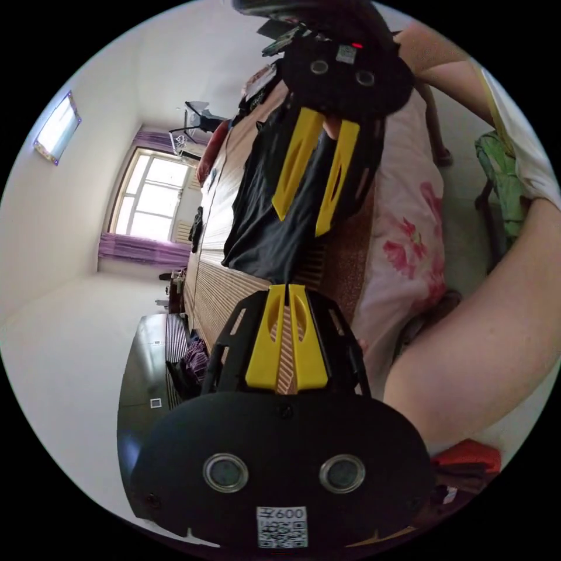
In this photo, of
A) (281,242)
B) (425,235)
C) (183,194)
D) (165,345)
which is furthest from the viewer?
(183,194)

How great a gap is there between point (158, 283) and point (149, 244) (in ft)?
4.097

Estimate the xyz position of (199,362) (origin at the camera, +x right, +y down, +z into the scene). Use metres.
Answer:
(-0.604, 0.542, 1.007)

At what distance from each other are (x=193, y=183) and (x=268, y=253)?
601.0 cm

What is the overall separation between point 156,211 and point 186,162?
73.85 inches

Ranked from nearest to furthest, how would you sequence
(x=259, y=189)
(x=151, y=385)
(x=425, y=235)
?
(x=425, y=235) → (x=259, y=189) → (x=151, y=385)

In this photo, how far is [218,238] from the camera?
3.225 ft

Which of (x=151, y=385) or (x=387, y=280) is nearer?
(x=387, y=280)

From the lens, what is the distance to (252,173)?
0.649 m

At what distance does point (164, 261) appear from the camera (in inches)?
169.64

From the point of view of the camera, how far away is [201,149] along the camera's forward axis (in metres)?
3.240

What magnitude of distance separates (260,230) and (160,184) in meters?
6.276

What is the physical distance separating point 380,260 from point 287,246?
0.207m

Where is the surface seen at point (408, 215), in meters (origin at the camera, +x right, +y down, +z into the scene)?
(0.226, -0.127, 0.231)

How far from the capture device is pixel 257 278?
53.0 centimetres

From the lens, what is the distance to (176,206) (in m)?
4.387

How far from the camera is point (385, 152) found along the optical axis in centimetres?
21.9

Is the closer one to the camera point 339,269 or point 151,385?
point 339,269

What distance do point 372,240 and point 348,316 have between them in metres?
0.143

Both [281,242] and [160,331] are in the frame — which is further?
[160,331]

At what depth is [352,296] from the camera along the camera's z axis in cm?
28.2

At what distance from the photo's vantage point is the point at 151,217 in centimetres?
411.9

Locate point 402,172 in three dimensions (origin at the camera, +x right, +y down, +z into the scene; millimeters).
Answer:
(227, -217, 219)
